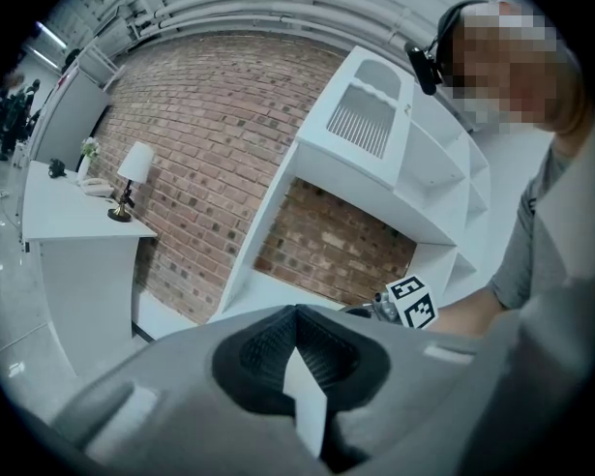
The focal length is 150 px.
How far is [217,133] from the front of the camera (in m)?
0.607

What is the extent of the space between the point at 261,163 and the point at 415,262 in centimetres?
88.4

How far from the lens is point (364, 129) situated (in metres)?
0.344

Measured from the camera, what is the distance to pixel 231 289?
0.368 m

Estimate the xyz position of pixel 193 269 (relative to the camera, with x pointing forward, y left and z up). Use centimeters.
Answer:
(63.8, 52.7, -16.1)

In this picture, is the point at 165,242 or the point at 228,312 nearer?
the point at 228,312

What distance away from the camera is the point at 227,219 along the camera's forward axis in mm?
639

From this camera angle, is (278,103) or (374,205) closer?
(374,205)

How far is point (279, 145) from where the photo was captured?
0.636 m

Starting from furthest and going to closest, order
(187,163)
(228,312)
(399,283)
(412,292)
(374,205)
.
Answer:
(187,163) → (374,205) → (228,312) → (399,283) → (412,292)

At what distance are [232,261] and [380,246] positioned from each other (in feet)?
2.427

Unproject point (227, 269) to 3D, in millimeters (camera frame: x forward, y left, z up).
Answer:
(651, 332, -151)

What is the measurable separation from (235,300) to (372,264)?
0.650 m

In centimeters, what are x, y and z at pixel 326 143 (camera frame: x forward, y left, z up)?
(33.1, -7.4, 24.1)

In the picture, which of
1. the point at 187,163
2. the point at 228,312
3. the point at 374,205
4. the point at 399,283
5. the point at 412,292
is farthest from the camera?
the point at 187,163

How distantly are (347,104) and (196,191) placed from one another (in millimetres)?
731

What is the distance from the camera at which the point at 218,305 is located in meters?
0.656

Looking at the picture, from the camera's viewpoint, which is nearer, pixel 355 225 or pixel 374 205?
pixel 374 205

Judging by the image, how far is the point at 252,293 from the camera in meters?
0.553

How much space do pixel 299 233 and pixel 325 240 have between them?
12.7 cm

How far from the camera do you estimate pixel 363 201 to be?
0.525m

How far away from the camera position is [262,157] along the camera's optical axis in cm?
63.4

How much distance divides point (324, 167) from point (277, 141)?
379mm
